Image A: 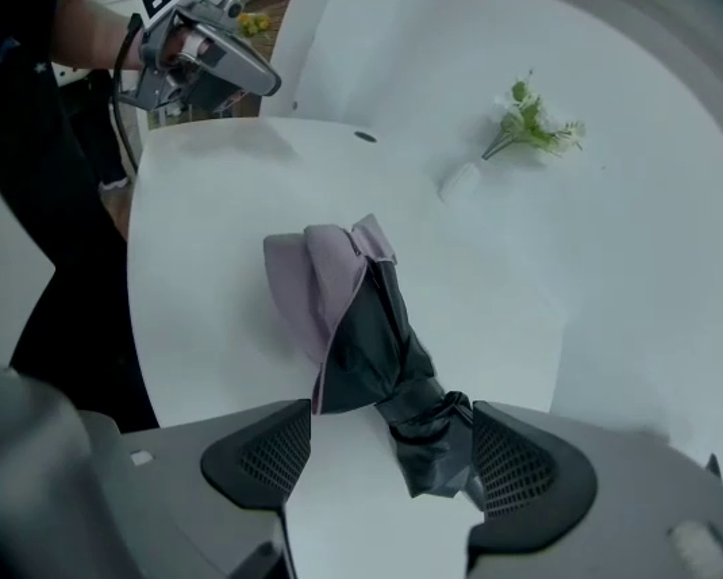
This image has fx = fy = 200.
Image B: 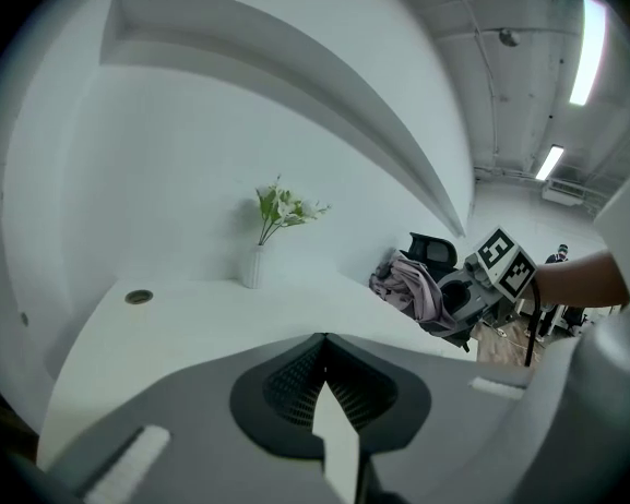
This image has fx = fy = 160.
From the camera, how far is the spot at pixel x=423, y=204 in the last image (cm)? 124.9
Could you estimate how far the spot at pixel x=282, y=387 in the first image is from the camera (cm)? 14.0
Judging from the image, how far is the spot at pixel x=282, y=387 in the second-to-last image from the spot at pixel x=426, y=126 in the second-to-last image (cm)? 63.3
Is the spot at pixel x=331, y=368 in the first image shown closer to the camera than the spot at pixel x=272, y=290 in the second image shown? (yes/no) Yes.
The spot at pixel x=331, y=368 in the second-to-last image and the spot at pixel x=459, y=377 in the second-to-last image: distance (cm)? 14.8
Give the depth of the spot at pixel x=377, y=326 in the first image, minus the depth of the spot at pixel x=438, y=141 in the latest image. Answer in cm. -72.3
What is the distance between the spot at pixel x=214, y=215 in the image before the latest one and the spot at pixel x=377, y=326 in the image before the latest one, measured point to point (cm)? 22.5
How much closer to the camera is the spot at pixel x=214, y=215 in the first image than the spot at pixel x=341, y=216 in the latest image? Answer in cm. 48.6
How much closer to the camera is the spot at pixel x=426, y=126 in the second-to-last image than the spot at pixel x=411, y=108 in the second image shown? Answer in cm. 12.2
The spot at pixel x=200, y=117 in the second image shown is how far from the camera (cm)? 30.8
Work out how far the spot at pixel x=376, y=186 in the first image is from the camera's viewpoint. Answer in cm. 35.1
